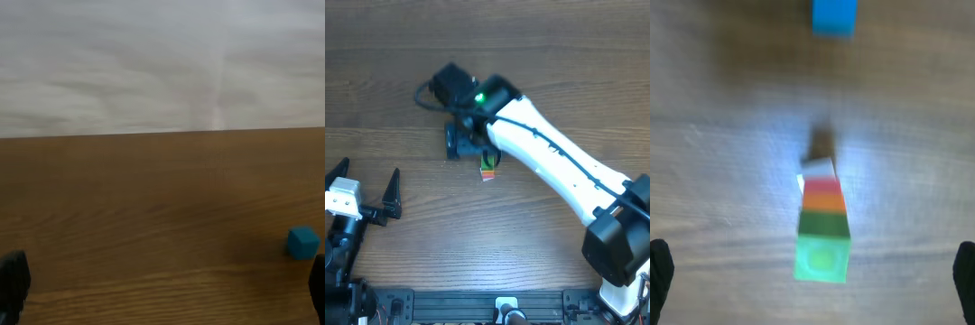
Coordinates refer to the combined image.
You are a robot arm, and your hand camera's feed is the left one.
how much further forward from the fingertips to the blue cube seen at (302, 243)
Give it in m. Looks like 0.197 meters.
How far should the hand move laterally to line up with the blue cube seen at (302, 243), in m? I'd say 0.143 meters right.
